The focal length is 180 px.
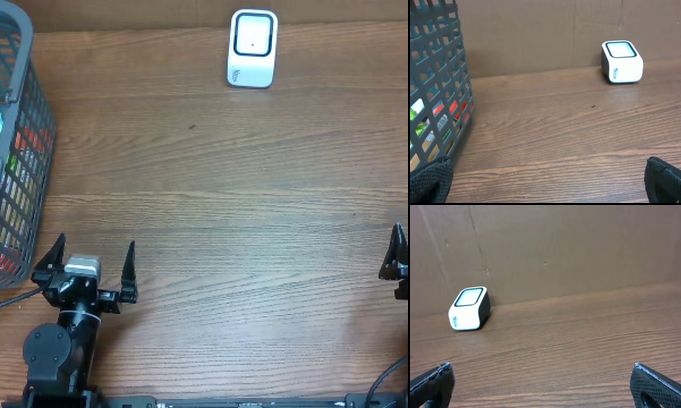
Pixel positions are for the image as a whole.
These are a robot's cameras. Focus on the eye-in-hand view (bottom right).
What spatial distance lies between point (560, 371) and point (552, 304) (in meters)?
0.282

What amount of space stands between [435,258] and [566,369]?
1.769ft

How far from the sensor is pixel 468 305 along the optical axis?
1.640ft

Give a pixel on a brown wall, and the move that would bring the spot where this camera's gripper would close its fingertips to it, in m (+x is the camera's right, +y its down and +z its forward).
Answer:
[588, 251], offset (0.138, -0.209, 0.480)

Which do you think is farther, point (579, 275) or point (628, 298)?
point (579, 275)

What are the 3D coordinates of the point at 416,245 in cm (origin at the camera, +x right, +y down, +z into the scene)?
(-40.9, -19.3, 56.2)

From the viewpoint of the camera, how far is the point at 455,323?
1.634 feet

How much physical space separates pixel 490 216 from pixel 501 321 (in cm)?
30.9

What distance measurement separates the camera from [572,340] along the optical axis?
407 millimetres

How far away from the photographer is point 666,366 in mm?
309

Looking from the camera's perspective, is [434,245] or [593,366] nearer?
[593,366]

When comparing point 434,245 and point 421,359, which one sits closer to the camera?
point 421,359

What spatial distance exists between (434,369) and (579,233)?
21.89 inches

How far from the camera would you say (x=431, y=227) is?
540 mm

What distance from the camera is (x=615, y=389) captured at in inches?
11.19

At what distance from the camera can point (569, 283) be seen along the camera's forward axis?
24.39 inches

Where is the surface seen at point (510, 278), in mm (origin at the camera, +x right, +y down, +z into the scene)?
(-116, -94, 611)

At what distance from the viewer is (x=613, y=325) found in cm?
43.6
